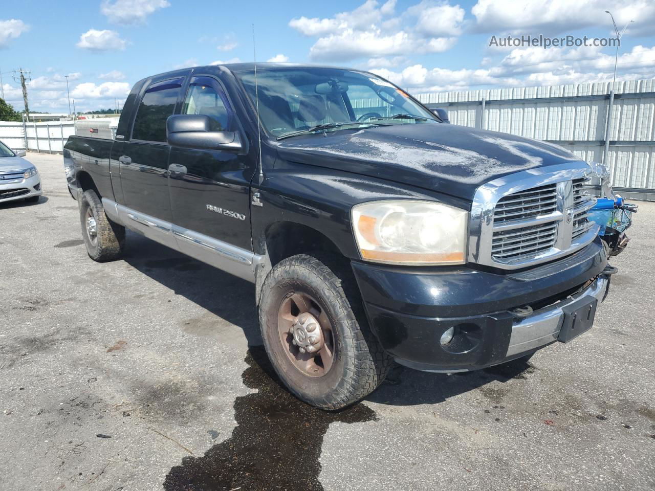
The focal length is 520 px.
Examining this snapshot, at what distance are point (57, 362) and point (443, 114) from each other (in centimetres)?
352

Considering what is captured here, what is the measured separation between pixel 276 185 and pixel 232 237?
0.65 metres

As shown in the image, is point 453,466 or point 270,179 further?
point 270,179

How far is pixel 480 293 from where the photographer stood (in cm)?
231

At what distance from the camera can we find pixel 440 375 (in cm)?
337

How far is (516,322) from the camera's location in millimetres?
2400

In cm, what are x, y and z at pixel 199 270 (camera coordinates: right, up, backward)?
(-139, -28, -570)

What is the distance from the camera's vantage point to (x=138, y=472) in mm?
2436

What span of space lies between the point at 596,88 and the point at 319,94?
9.68 metres

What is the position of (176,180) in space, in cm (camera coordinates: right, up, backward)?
(-112, 48, -388)

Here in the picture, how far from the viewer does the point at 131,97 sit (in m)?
4.87

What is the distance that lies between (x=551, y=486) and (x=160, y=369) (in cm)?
239

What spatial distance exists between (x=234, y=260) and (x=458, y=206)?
5.43 ft

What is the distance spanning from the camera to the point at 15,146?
3039 centimetres

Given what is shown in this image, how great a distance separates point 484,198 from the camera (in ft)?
7.54

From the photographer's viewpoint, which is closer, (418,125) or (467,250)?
(467,250)

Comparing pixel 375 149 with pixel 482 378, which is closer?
pixel 375 149

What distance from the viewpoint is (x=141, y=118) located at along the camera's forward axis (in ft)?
15.1

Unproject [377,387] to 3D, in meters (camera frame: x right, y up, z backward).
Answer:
(0.26, -0.75, -2.77)

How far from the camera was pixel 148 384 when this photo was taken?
3260 millimetres

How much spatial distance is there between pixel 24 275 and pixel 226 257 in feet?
11.0

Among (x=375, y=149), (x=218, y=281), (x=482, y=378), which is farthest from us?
(x=218, y=281)

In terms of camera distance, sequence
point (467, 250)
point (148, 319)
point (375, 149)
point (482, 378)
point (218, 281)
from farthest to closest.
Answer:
1. point (218, 281)
2. point (148, 319)
3. point (482, 378)
4. point (375, 149)
5. point (467, 250)
